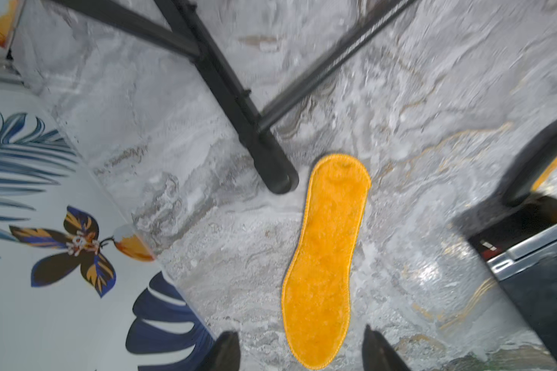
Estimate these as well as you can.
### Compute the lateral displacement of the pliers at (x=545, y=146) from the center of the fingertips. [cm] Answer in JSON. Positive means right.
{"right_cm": 18.9}

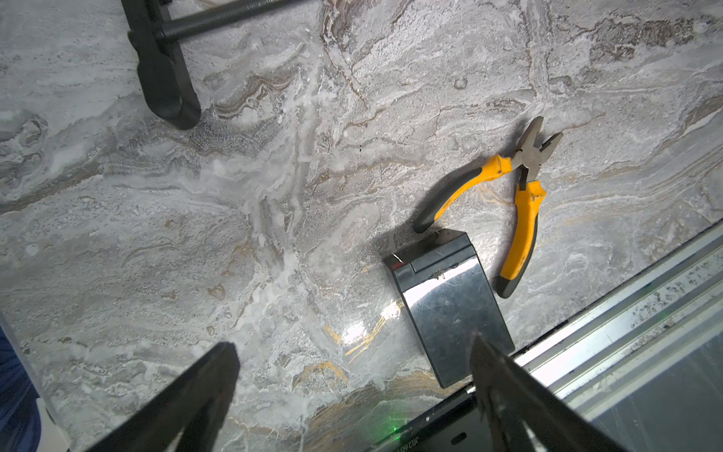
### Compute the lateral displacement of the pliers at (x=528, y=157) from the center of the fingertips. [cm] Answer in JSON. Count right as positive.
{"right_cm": 16.2}

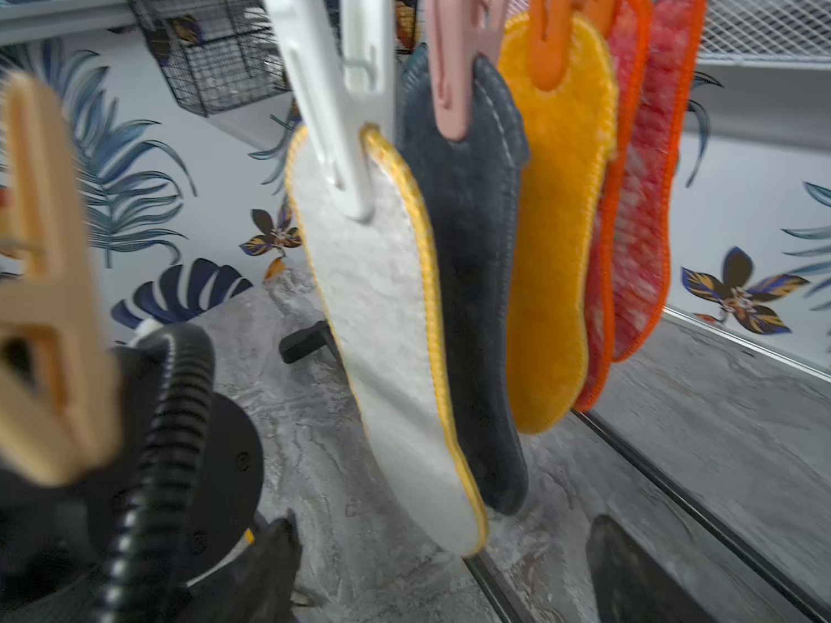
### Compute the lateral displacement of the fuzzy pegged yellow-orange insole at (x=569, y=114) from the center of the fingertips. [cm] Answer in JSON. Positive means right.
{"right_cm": 4.5}

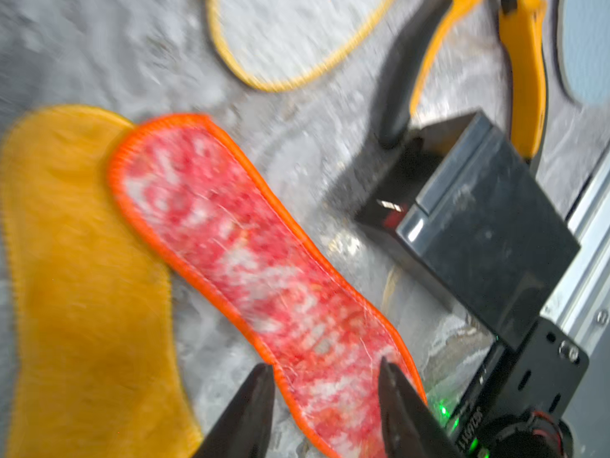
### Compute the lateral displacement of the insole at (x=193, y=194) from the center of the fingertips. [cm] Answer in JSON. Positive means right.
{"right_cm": -6.3}

